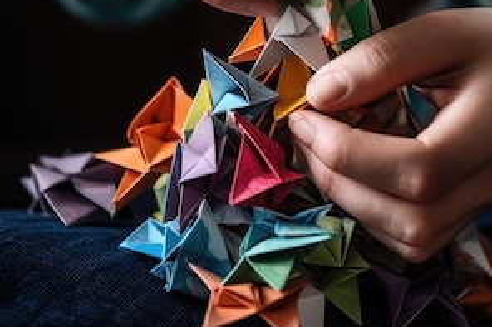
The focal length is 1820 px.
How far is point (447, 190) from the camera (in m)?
0.778
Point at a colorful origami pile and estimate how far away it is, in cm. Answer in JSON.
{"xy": [258, 190], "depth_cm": 76.2}
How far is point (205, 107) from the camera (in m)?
0.795
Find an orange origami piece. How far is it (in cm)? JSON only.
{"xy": [150, 141], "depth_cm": 81.7}
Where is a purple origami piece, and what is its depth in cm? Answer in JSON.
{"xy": [421, 292], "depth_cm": 79.4}
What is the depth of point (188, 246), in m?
0.763
